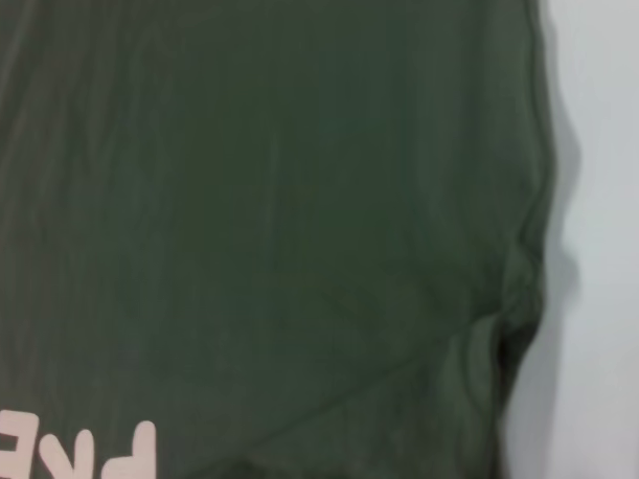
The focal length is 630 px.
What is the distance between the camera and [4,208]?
0.381 m

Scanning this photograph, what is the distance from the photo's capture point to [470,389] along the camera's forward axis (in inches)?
9.05

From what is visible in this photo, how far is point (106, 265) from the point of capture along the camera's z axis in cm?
33.1

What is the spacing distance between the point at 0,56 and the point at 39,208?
13.5 cm

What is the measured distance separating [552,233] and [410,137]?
7.4 cm

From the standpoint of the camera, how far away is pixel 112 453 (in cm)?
29.3

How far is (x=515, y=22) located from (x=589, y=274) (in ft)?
0.371

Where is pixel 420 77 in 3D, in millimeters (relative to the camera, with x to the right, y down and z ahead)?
(45, -71, 280)

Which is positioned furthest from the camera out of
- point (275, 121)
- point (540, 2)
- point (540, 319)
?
point (275, 121)

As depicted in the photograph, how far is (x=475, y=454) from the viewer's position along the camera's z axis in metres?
0.222

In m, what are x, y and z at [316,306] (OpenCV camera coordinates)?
(-0.001, 0.029, 0.269)

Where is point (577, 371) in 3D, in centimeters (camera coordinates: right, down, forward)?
(8.8, 4.5, 21.7)

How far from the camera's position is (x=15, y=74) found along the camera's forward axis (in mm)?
418

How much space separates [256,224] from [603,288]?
0.492ft

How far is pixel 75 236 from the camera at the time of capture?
1.140 ft

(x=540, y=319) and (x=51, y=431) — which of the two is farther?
(x=51, y=431)

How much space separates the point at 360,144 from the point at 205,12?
138mm

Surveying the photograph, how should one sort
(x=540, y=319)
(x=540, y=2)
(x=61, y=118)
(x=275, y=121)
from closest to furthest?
(x=540, y=319) < (x=540, y=2) < (x=275, y=121) < (x=61, y=118)

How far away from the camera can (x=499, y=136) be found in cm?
25.5

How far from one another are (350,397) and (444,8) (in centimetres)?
17.5

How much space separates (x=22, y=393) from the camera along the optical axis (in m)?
0.330

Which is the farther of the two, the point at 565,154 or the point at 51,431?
the point at 51,431

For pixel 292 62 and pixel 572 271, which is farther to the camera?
pixel 292 62
